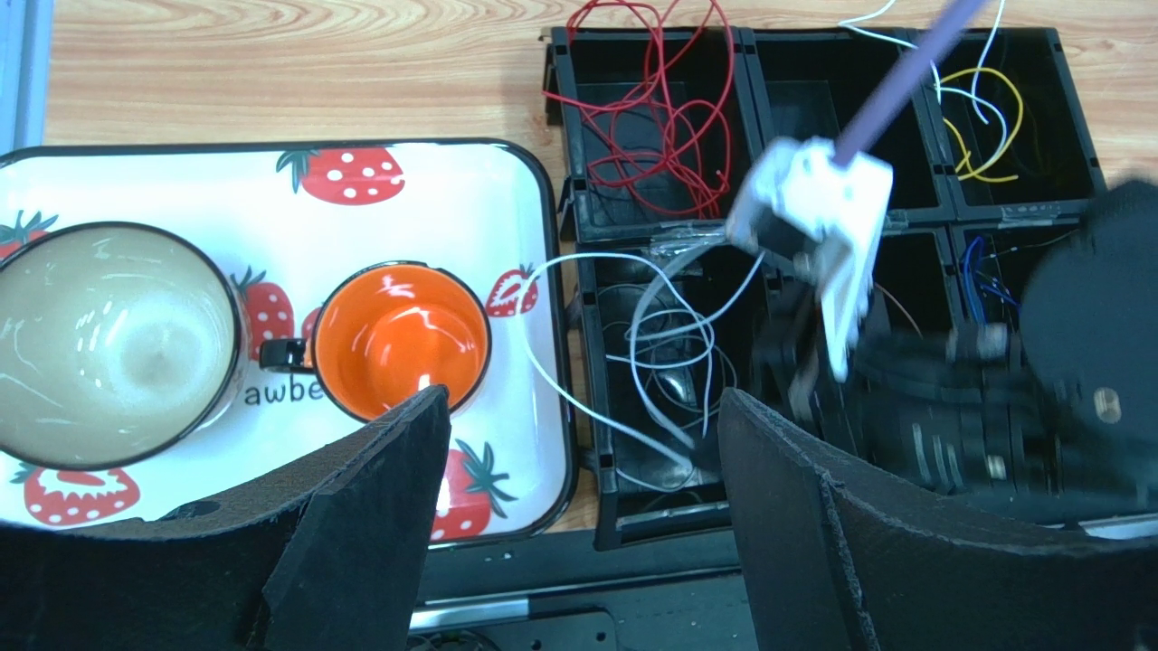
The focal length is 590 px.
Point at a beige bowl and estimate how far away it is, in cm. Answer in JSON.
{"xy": [122, 324], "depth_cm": 34.1}
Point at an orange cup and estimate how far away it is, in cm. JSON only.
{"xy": [400, 340], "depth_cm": 37.1}
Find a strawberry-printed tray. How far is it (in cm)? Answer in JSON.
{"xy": [299, 213], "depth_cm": 38.9}
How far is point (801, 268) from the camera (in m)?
0.20
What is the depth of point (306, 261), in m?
0.39
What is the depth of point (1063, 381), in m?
0.14
